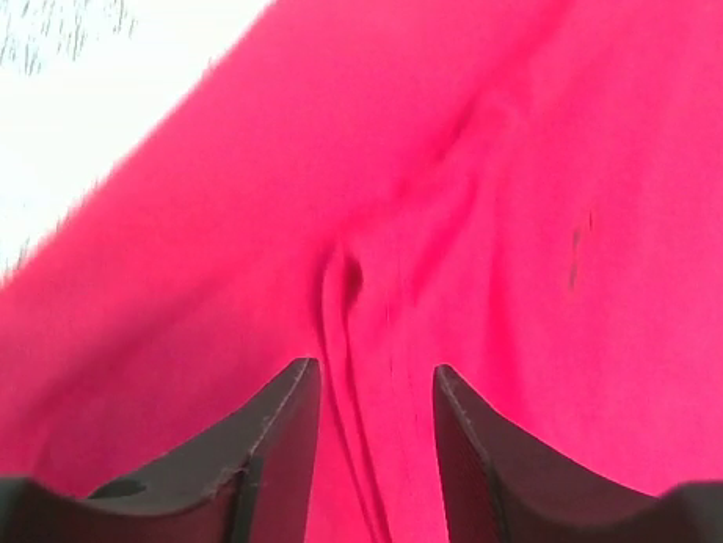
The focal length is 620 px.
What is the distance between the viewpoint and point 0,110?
18.7cm

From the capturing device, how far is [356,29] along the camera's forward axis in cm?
20.2

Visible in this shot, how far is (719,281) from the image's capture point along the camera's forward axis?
24.3 cm

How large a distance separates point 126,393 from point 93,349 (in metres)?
0.018

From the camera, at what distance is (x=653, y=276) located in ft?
0.775

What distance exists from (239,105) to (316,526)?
0.480 feet

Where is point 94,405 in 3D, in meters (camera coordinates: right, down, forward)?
(-0.086, 0.044, 0.199)

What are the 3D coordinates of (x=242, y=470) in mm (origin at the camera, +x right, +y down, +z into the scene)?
(-16, 27, 81)

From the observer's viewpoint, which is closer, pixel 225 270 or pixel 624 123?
pixel 225 270

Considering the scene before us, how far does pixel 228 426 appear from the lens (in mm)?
100

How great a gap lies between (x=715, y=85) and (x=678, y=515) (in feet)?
0.807

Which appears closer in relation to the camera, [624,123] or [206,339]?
[206,339]

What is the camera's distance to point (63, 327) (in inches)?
7.57

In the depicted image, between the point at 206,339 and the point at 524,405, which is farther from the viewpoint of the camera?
the point at 524,405

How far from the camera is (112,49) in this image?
0.191 meters

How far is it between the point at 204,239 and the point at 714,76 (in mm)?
197

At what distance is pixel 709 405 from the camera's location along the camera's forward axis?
250 millimetres

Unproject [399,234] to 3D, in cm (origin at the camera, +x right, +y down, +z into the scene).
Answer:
(1.3, -1.2, 20.7)

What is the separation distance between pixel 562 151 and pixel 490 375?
0.281 feet

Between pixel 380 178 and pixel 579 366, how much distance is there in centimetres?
10.7

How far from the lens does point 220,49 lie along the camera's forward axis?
0.196 meters
